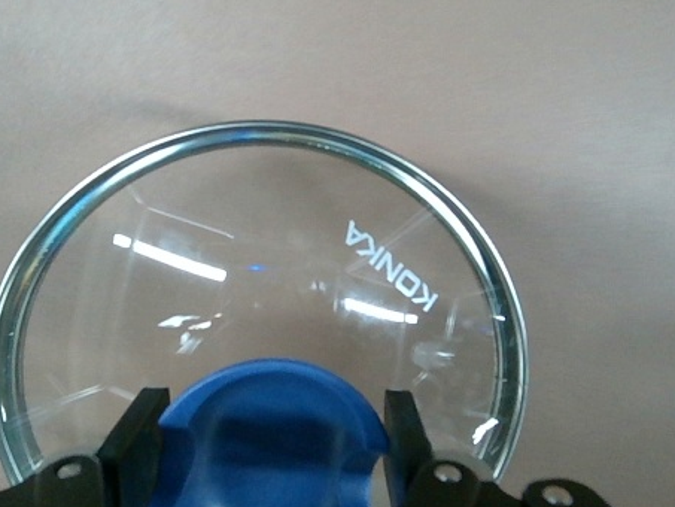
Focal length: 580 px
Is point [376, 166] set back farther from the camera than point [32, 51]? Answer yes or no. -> No
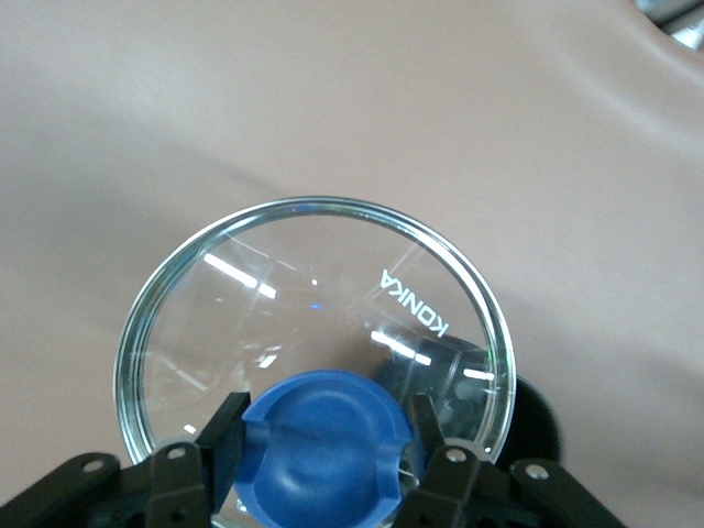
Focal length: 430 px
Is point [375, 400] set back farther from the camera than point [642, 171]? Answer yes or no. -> No
